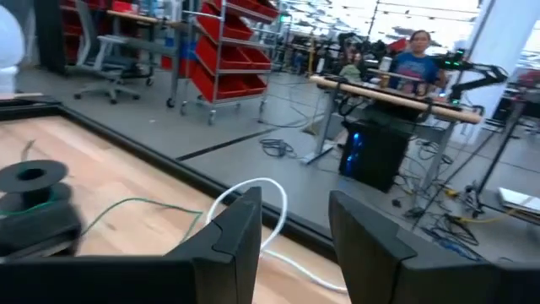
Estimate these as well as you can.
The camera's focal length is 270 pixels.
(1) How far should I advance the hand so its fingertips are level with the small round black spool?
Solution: Looking down the gripper's axis, the fingertips are behind the small round black spool by 7.4 in.
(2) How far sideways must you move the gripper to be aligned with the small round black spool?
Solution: Seen from the wrist camera, the small round black spool is offset from the fingertips by 11.6 in left.
